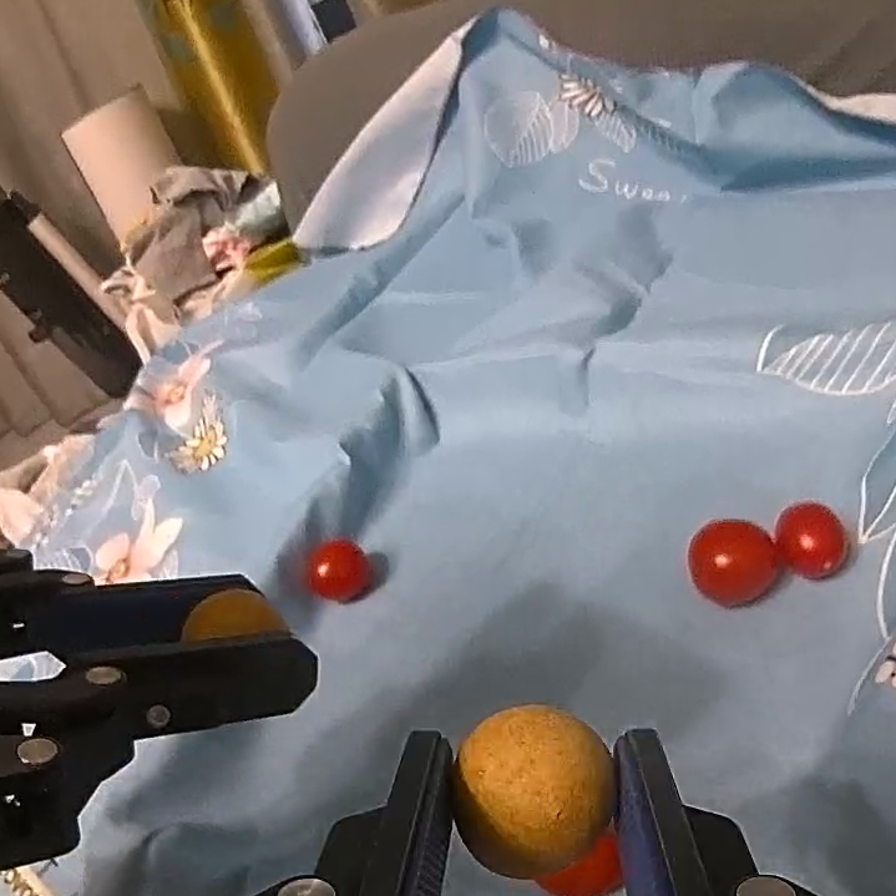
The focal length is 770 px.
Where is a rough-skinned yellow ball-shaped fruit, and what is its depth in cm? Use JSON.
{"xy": [533, 789], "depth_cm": 10.5}
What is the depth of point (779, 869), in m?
0.192
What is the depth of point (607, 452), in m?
0.351
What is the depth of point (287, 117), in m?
0.677
